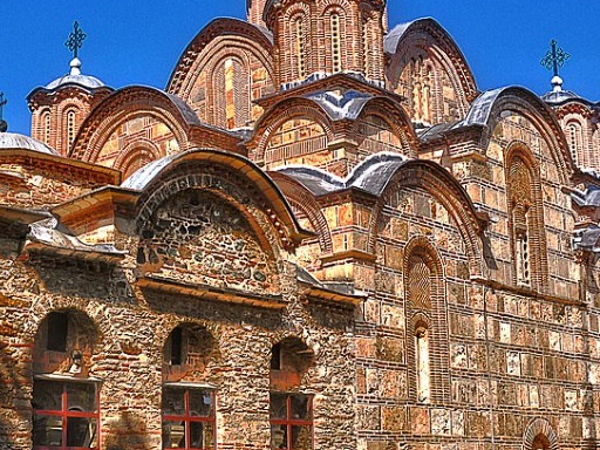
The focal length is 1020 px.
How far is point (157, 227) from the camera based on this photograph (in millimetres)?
12986

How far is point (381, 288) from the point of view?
17872 millimetres

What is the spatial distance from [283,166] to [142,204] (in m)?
7.36

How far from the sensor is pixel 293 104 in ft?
65.4

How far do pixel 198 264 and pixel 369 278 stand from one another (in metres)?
4.85

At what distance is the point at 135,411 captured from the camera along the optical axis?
1212 cm

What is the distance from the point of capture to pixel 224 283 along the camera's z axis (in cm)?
1366

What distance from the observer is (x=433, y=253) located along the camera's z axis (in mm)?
19291

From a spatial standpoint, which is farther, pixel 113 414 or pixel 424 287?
pixel 424 287

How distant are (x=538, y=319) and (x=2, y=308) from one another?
14.0 meters

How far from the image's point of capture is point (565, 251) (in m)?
23.9

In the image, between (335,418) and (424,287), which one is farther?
(424,287)

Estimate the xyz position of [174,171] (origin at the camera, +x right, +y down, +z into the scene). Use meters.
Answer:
(-1.62, -0.69, 13.09)

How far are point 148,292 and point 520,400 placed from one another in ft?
35.7

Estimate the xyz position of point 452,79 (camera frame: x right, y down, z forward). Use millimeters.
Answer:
(3494, -3362, 24489)

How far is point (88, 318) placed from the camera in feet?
38.9

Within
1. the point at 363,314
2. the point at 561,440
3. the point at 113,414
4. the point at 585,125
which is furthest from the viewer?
the point at 585,125

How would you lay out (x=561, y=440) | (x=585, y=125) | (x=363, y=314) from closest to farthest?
(x=363, y=314) → (x=561, y=440) → (x=585, y=125)

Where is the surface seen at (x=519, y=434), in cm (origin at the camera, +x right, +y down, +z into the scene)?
(433, 417, 2073)

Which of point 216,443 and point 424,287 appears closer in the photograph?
point 216,443

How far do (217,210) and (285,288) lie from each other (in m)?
1.55

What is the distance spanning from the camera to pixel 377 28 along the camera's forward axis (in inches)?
852

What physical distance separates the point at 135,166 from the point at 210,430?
9437 mm
